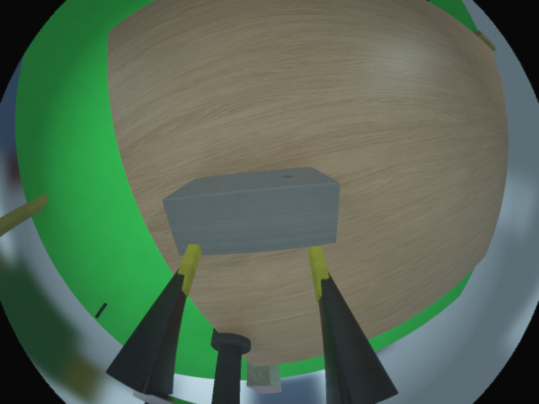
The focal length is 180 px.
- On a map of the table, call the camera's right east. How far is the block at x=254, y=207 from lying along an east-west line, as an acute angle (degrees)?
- Roughly 5°
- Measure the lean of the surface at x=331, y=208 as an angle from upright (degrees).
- Roughly 90°
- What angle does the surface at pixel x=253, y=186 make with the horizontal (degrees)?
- Roughly 89°
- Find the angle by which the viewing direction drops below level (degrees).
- Roughly 70°
